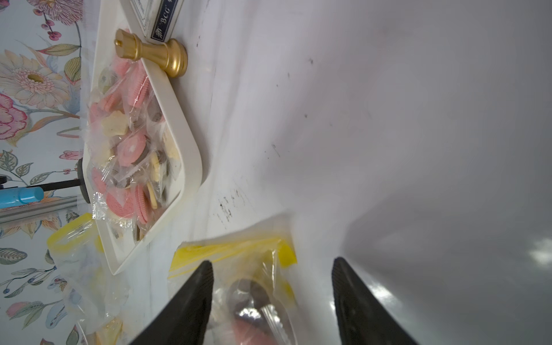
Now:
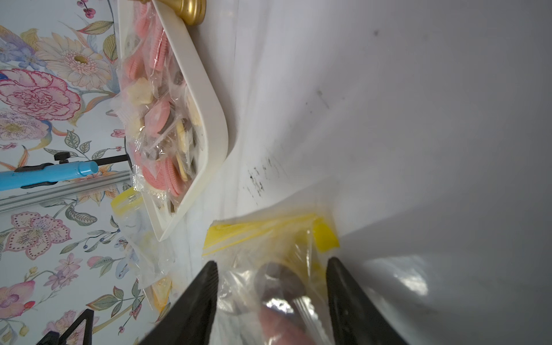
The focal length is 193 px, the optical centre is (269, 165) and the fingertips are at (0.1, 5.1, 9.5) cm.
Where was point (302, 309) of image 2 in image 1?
[267, 315]
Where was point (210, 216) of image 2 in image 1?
[178, 241]
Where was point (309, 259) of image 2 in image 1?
[274, 275]
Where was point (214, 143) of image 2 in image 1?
[190, 174]
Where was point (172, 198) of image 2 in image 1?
[139, 226]
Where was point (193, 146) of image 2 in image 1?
[165, 176]
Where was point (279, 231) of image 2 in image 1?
[250, 251]
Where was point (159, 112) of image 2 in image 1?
[135, 145]
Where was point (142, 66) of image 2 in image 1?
[118, 101]
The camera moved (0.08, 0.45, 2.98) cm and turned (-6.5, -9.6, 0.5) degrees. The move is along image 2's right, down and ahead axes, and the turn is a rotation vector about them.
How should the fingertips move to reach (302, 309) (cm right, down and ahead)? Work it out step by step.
In image 1: (267, 315)
Lens distortion: small, but non-square pixels can throw off triangulation
Depth ~ 9.8 cm
Right of the camera ~ 1.7 cm
Down from the camera ~ 6.8 cm
Offset = (right, down, depth) - fingertips = (1.7, 6.8, 9.8) - (0.1, 5.1, 9.5) = (1.6, 1.7, 0.3) cm
Between the fingers? maybe
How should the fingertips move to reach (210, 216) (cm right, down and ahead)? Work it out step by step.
In image 1: (178, 241)
Lens distortion: small
Without the rotation = (178, 241) rotated by (6.5, 9.6, -0.5) degrees = (218, 214)
Shift in x = 218 - 210 = 8 px, too small to triangulate
Depth ~ 21.1 cm
Right of the camera ~ -6.4 cm
Down from the camera ~ 5.1 cm
Offset = (right, down, depth) - fingertips = (-6.4, 5.1, 21.1) - (0.1, 5.1, 9.5) = (-6.5, 0.0, 11.6) cm
Between the fingers? no
